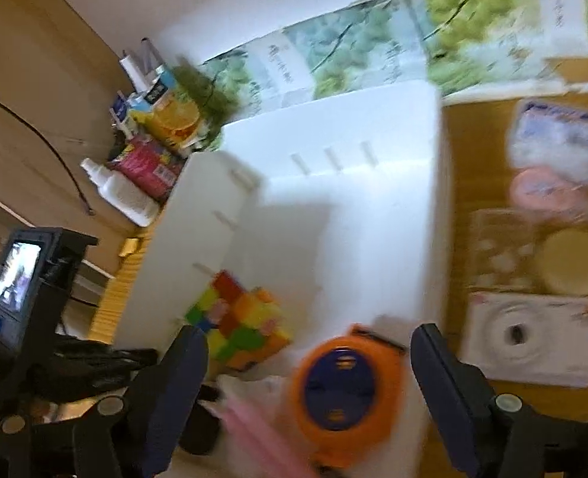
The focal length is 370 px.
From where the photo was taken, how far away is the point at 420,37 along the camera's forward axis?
14.08 inches

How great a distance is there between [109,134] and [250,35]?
24.4 centimetres

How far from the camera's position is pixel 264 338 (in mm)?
268

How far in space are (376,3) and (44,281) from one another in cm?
39.5

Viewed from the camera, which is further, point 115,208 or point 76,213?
point 115,208

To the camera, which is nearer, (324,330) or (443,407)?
(443,407)

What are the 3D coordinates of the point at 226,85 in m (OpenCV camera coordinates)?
(-0.102, -0.227, 0.503)

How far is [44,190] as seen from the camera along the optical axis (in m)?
0.388

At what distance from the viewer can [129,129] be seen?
0.424m

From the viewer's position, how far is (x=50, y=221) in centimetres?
39.9

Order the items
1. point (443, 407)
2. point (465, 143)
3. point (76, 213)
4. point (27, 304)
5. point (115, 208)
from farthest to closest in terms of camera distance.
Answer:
point (115, 208) > point (76, 213) > point (465, 143) > point (27, 304) > point (443, 407)

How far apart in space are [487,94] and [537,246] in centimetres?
17.8

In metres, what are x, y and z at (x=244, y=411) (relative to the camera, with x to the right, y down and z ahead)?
(-0.034, 0.114, 0.222)

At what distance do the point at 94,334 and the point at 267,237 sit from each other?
34.3cm

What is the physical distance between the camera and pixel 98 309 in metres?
0.499

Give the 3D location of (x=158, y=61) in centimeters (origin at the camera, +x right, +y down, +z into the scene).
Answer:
(-20.4, -26.2, 47.3)

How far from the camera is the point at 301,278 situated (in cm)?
30.8

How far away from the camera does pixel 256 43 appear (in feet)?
1.386

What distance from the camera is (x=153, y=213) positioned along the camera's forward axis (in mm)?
494

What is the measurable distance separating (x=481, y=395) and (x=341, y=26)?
413 mm

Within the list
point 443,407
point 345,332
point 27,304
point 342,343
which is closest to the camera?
point 443,407

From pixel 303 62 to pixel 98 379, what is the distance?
1.377 ft

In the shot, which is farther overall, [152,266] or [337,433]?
[152,266]
